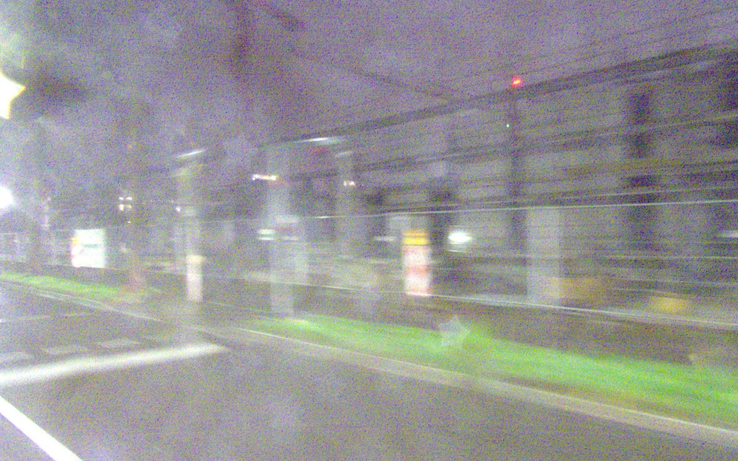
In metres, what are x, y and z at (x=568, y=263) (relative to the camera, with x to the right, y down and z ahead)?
(7.13, 1.14, 16.98)

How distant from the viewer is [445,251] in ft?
62.0

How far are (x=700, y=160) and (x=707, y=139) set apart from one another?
90cm

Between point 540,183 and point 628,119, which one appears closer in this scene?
point 628,119

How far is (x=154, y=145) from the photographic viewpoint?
125ft

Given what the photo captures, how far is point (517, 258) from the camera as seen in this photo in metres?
19.0

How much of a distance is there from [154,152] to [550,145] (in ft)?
100

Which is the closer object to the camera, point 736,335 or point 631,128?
point 736,335

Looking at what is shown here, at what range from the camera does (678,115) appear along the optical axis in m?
14.5

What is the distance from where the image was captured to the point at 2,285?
1800cm

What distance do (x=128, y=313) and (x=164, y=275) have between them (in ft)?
23.9

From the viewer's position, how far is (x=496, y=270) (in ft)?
64.8

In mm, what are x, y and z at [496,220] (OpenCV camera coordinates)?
(5276, -397, 19802)

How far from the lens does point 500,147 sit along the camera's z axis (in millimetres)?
19127

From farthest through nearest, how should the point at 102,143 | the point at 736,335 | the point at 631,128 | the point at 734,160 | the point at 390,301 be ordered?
the point at 102,143, the point at 631,128, the point at 734,160, the point at 390,301, the point at 736,335

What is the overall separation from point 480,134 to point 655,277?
28.2 feet

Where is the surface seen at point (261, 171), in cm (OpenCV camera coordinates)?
(-596, -319, 2743)

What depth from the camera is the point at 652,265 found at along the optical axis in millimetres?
15859

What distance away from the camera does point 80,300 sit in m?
13.3

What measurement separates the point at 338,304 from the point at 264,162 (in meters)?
18.3

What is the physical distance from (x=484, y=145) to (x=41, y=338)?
15482mm

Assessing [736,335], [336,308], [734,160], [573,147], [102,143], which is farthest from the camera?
[102,143]

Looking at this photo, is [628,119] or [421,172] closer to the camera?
[628,119]
